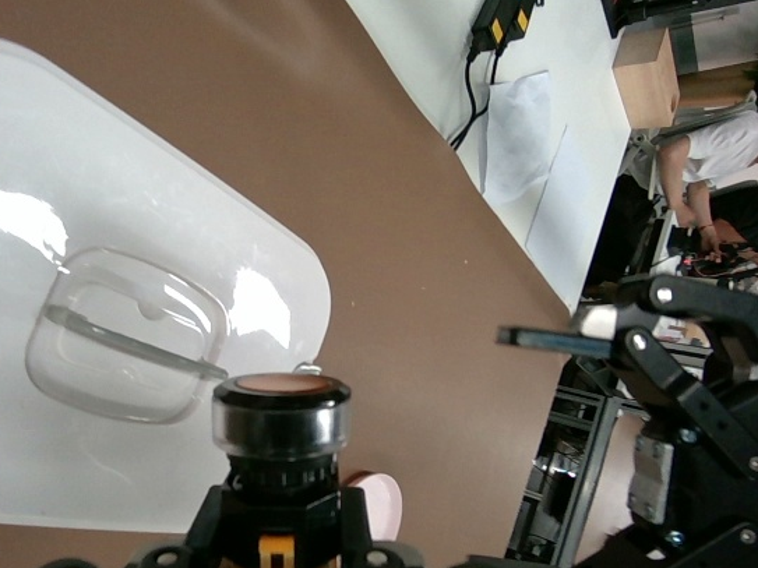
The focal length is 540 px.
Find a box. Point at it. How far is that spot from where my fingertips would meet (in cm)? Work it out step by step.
Where the fingertips would meet: at (284, 536), depth ~ 16.4 cm
Box: at (644, 69), depth ~ 121.2 cm
Ahead = object depth - fingertip depth = 121.2 - 16.4 = 104.8 cm
Right of the fingertips ~ 74.7 cm
Down from the fingertips ~ -65.8 cm
Total distance = sqrt(ahead**2 + right**2 + down**2) = sqrt(104.8**2 + 74.7**2 + (-65.8)**2) = 144.5 cm
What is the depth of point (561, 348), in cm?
19.2
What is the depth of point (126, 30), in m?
0.440
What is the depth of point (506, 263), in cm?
99.7
